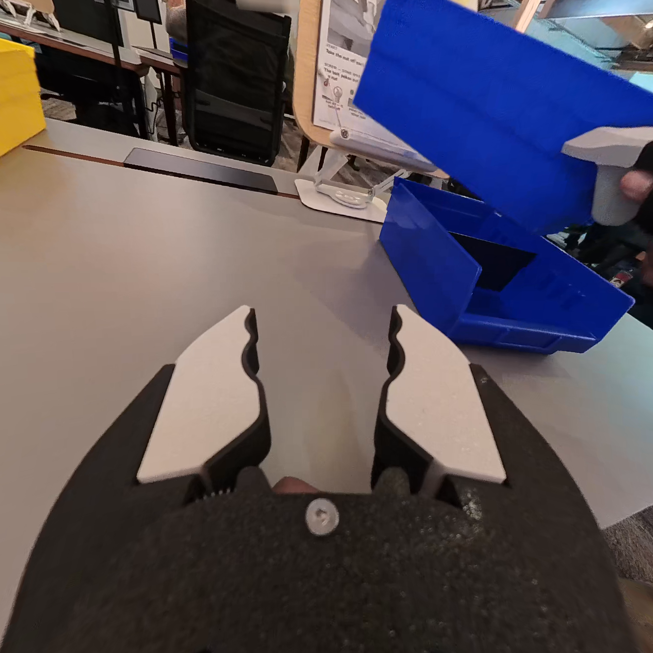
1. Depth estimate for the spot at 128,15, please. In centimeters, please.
370.7
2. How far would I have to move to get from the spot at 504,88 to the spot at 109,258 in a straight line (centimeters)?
39.4
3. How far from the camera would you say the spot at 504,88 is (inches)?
9.1
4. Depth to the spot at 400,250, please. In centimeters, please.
41.4
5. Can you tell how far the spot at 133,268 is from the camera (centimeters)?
27.6
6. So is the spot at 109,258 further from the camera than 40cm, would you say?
No
